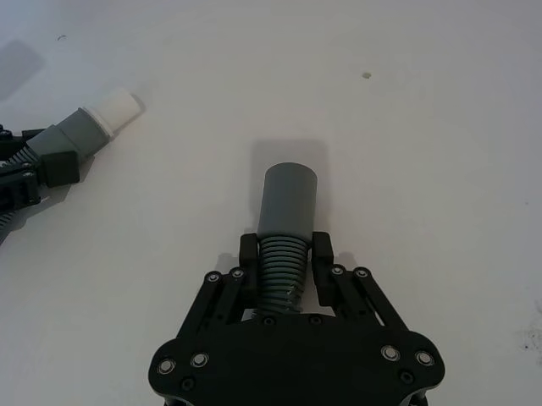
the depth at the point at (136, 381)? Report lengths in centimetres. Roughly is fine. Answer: 15 cm or so.
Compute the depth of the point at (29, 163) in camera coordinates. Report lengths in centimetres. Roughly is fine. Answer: Somewhere near 18 cm.
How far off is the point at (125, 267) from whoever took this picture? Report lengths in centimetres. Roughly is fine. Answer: Approximately 18 cm.
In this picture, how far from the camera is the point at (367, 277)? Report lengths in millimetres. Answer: Around 147 mm.
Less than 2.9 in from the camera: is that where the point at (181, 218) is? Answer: no
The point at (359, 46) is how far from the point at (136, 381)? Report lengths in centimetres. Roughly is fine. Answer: Roughly 23 cm in a straight line.
